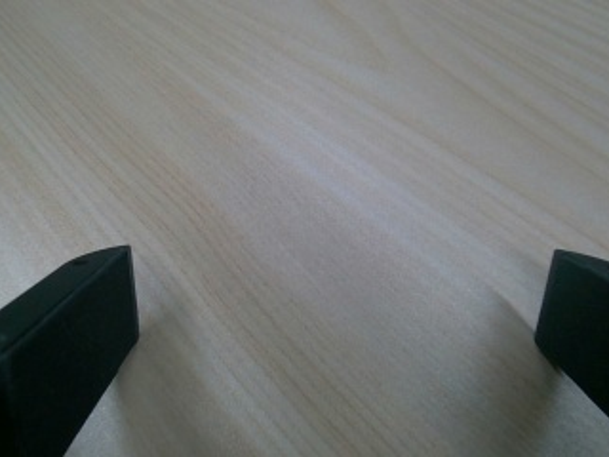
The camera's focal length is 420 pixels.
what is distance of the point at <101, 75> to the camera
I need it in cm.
13.1 centimeters.

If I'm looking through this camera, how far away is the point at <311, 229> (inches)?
4.2 inches.

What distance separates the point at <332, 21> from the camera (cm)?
14.5 centimeters.

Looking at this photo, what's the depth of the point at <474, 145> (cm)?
12.1 centimeters.

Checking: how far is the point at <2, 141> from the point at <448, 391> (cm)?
13.7 centimeters.

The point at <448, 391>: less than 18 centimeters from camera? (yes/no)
Yes.

